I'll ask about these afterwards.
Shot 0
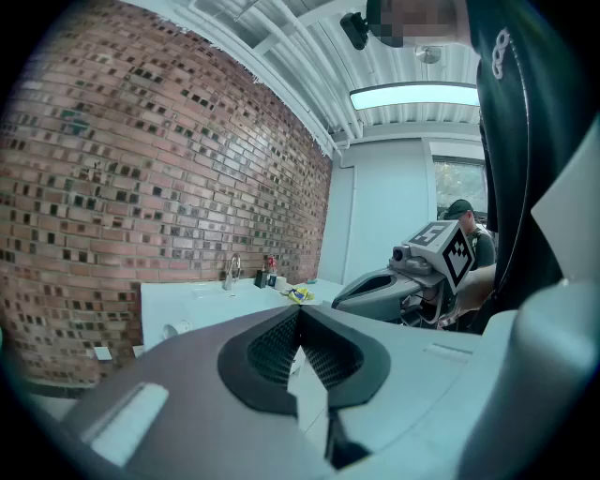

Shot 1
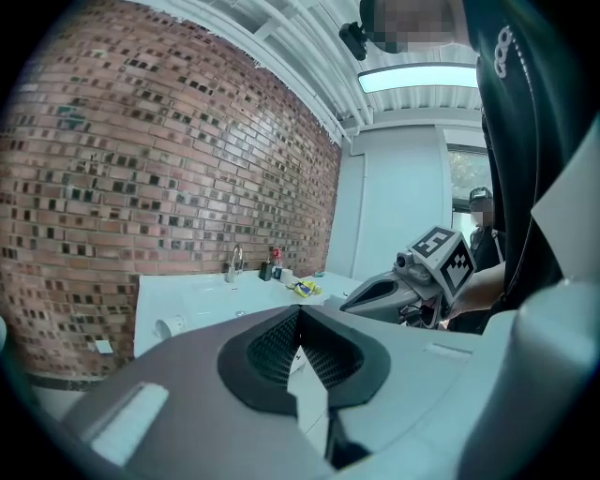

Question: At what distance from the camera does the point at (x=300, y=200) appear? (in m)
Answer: 1.35 m

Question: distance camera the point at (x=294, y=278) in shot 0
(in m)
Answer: 1.57 m

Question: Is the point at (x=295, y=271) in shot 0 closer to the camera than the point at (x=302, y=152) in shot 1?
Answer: Nope

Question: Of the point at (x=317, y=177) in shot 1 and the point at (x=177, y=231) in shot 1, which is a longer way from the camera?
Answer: The point at (x=317, y=177) in shot 1

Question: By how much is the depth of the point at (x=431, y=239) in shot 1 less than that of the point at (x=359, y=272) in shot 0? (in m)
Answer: 1.55 m

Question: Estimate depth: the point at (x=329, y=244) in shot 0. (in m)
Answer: 1.99 m

